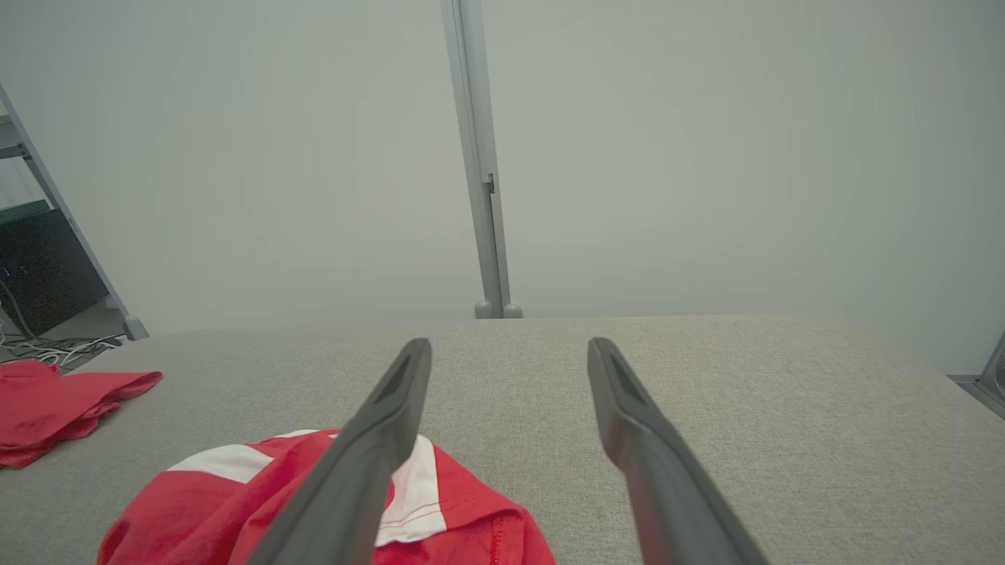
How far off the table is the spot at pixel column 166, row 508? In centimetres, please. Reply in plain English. It's 5.4 cm up.
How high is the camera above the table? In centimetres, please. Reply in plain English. The camera is at 22.2 cm.
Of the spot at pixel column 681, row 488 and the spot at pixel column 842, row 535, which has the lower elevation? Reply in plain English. The spot at pixel column 842, row 535 is lower.
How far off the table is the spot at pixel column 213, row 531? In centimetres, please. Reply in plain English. Its height is 4.8 cm.
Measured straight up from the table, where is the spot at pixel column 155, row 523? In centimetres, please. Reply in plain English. It's 5.2 cm up.
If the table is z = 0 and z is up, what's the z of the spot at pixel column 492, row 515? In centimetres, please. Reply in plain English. Its height is 3.5 cm.
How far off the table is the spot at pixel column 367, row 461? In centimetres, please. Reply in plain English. Its height is 17.0 cm.
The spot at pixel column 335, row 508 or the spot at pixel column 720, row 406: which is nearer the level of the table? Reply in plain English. The spot at pixel column 720, row 406 is lower.
